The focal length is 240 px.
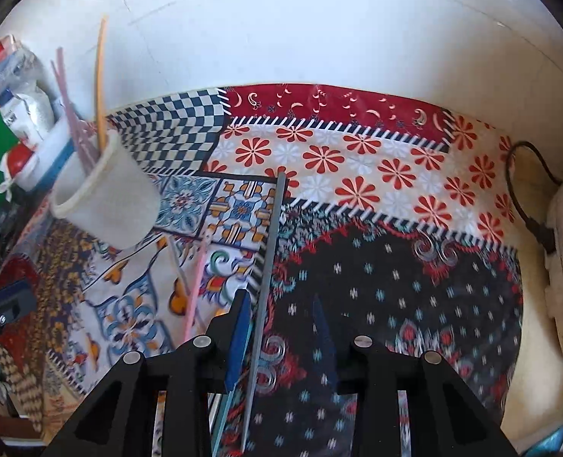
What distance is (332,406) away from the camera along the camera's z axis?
0.12 m

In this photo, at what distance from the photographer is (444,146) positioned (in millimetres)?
192

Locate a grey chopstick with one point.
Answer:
(267, 285)

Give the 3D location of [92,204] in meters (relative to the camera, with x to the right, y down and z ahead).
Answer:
(-0.147, -0.021, 0.139)

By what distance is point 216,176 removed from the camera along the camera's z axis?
229 millimetres

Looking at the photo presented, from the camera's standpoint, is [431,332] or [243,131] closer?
[431,332]

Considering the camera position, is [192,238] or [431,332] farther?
[192,238]

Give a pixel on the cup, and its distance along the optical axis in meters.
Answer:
(106, 194), 0.147 meters

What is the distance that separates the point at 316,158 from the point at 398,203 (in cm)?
8.8

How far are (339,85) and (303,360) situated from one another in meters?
0.25

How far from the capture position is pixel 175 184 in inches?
9.18

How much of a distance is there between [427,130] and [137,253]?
1.039ft

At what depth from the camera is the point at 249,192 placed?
0.21 meters

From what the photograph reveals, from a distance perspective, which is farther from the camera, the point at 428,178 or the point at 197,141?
the point at 197,141

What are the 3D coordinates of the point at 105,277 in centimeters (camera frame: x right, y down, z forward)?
(-18.6, 5.0, 19.4)

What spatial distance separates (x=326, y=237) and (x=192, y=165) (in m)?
0.17

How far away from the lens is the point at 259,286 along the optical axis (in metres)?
0.17

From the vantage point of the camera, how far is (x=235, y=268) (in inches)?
7.14

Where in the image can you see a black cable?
(510,179)

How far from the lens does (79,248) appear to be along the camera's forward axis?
8.61 inches
